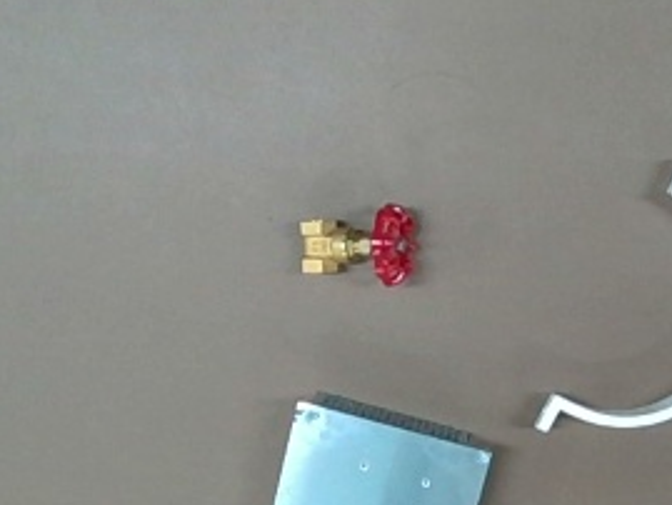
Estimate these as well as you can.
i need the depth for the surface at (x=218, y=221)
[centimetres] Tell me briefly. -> Estimated at 66.2cm.
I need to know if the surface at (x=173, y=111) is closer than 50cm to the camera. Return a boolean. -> False
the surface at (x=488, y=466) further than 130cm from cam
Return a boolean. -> False
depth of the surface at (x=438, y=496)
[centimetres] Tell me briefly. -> Around 62.0cm.
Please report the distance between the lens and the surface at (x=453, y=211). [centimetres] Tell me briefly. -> 63.6cm or so.
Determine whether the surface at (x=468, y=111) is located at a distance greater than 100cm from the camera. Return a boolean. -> False
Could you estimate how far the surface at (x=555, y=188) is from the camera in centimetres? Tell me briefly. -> Close to 62.4cm.
